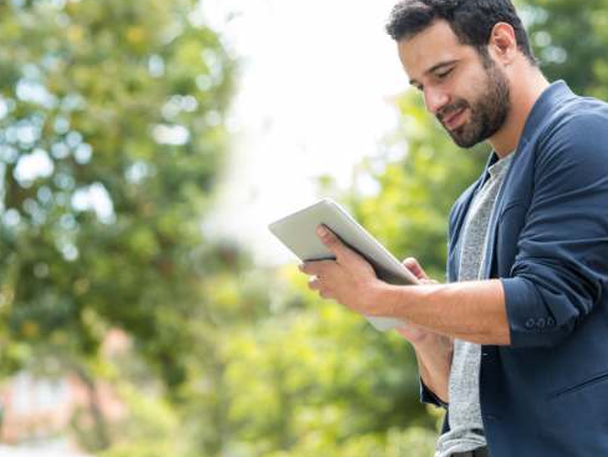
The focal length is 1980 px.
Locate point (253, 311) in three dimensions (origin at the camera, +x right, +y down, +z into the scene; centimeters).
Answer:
(-87, 142, 3369)

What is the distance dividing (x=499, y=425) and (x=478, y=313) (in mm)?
215

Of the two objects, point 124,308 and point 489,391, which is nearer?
point 489,391

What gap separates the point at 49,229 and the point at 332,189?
380 cm

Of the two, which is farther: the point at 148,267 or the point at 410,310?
the point at 148,267

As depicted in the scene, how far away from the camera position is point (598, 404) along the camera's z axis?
314 centimetres

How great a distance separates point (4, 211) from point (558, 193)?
814 inches

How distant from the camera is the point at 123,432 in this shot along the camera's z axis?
69.9 meters

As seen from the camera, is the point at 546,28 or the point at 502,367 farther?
the point at 546,28

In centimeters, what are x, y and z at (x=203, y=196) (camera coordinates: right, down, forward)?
(-130, -42, 2556)

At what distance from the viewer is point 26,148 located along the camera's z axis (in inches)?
928

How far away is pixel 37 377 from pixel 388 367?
91.5 feet

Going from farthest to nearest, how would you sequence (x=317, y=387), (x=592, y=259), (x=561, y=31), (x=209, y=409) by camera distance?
(x=209, y=409) > (x=317, y=387) > (x=561, y=31) > (x=592, y=259)

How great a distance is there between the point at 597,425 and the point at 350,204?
21.3m

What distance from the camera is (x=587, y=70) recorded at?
22.1 m

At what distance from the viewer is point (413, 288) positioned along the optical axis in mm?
3380

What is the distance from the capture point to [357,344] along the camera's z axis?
23830 millimetres

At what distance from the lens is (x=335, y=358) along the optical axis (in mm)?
23749

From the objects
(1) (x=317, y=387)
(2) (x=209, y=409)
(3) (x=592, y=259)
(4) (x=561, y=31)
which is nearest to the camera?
(3) (x=592, y=259)

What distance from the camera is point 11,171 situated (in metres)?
23.5

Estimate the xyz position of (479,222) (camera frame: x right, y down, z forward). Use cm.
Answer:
(35, -1, 392)

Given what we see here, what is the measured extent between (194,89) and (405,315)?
22875 millimetres

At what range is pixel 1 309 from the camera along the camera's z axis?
938 inches
